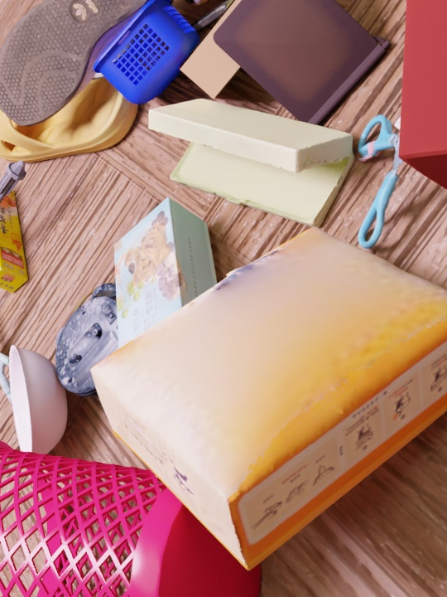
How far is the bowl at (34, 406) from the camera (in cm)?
69.9
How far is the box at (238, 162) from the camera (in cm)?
64.6
